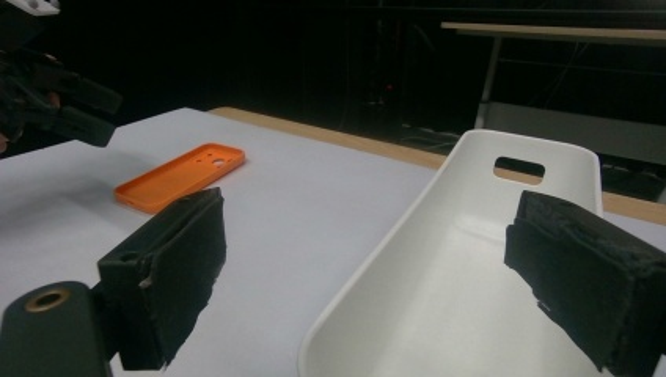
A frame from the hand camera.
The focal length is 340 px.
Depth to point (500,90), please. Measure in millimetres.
1709 mm or so.
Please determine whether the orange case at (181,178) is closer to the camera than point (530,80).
yes
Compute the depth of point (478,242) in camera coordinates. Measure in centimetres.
31.4 cm, roughly.
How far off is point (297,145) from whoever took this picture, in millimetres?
Maybe 520 mm.
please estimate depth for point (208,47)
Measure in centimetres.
Roughly 142.0 cm from the viewpoint.
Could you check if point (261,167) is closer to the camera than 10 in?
no
